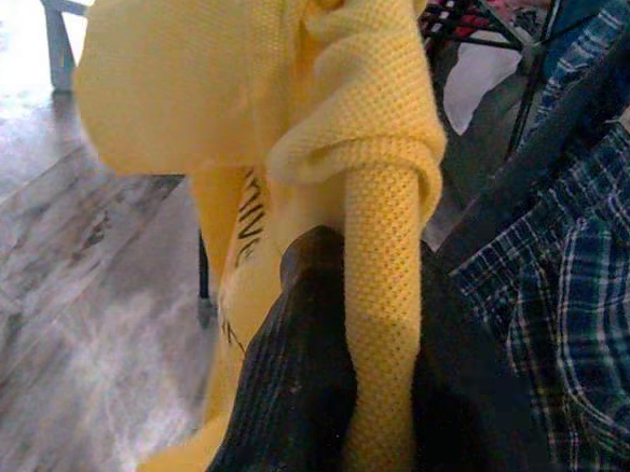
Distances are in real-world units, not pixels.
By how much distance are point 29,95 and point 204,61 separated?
1.367 m

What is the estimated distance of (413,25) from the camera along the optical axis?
2.70 inches

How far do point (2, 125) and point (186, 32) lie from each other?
4.128ft

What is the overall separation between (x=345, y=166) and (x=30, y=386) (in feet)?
2.684

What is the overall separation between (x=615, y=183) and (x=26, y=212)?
1.037 m

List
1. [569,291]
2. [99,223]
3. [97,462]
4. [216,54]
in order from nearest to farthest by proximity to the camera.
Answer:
[216,54]
[569,291]
[97,462]
[99,223]

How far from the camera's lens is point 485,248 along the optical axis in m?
0.289

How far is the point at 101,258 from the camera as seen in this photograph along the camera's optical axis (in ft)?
2.895

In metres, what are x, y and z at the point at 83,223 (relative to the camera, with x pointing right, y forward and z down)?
(-0.490, 0.933, -0.027)

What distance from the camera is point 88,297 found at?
0.818 meters

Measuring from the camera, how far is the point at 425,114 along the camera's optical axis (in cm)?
6.3

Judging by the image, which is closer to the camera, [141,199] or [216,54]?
[216,54]

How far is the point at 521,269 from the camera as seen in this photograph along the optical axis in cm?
26.5

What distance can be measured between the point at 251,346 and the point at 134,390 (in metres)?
0.752

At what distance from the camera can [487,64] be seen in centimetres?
90.4

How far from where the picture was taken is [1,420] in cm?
65.8

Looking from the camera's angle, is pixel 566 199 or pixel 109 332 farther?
pixel 109 332

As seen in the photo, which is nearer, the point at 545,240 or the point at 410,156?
the point at 410,156

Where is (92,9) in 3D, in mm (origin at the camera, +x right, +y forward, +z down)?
(-79, 156, -81)

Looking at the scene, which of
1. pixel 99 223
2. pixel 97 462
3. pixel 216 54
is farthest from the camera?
pixel 99 223

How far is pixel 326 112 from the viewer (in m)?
0.065

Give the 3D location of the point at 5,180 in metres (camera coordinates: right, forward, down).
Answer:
(-0.684, 0.977, -0.123)

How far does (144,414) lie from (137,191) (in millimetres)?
527
